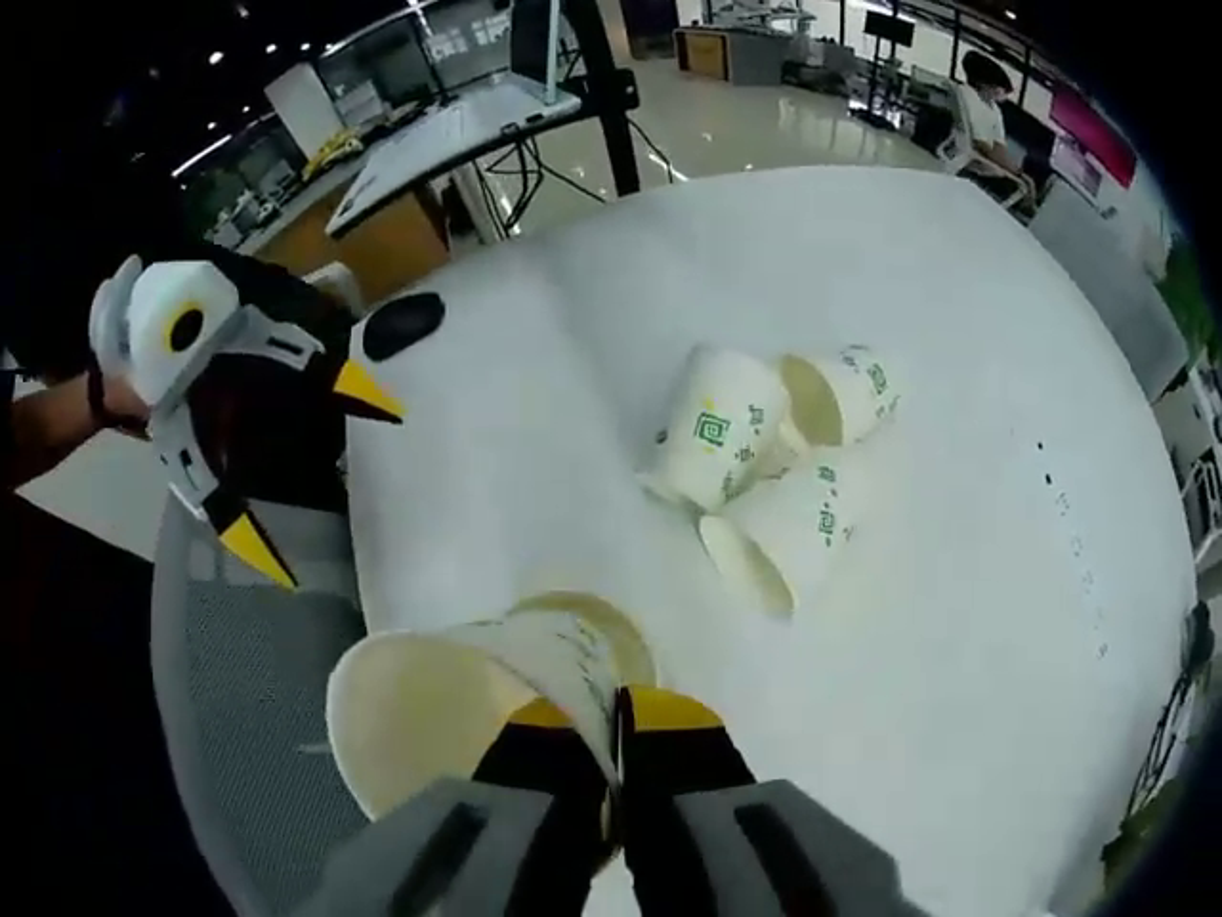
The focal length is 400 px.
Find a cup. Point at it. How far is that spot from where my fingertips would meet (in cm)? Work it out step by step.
Where the fingertips would meet: at (646, 654), depth ≈ 12.8 cm
Cup: at (732, 400), depth ≈ 20.3 cm
Ahead = object depth - fingertip depth = 20.3 - 12.8 = 7.5 cm
Right of the fingertips ≈ 5.2 cm
Down from the fingertips ≈ -10.4 cm
Distance = sqrt(ahead^2 + right^2 + down^2) = sqrt(7.5^2 + 5.2^2 + (-10.4)^2) = 13.8 cm
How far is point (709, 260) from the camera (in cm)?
33.1
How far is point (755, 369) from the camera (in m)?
0.206
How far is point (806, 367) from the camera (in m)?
0.201
